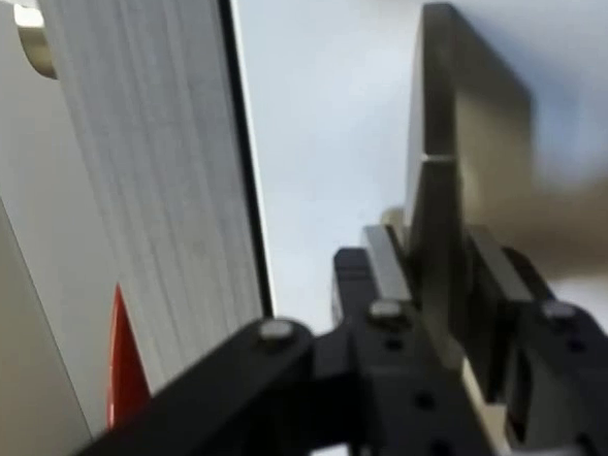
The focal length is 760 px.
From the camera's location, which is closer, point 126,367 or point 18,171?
point 126,367

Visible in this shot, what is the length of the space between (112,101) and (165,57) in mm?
17

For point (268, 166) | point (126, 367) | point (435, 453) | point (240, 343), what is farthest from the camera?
point (126, 367)

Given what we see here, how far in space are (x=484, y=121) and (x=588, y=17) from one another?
3.0 centimetres

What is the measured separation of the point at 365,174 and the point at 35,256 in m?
1.00

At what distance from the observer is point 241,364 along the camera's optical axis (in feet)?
0.37

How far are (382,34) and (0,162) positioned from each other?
36.49 inches

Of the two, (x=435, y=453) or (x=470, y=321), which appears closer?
(x=435, y=453)

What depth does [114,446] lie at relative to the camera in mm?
94

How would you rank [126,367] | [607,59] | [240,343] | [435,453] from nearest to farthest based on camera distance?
[435,453]
[240,343]
[607,59]
[126,367]

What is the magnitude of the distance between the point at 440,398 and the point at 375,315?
0.03 m

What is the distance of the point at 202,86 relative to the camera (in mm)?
160

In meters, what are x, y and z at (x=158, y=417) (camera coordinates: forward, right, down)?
(0.101, -0.019, 0.025)

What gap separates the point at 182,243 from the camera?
18.9 cm

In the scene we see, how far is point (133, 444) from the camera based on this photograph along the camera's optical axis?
0.10 metres

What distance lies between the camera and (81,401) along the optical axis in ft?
4.31

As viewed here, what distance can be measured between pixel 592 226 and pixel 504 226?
1.9cm

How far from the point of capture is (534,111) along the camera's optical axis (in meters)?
0.16

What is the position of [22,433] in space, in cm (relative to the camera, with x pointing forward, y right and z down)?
(112.8, -41.8, 30.5)

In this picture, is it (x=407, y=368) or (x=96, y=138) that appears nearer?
(x=407, y=368)

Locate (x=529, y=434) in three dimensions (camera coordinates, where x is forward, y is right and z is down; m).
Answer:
(0.129, 0.037, 0.034)

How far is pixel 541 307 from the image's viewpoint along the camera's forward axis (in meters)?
0.13

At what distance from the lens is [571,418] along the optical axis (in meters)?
0.11
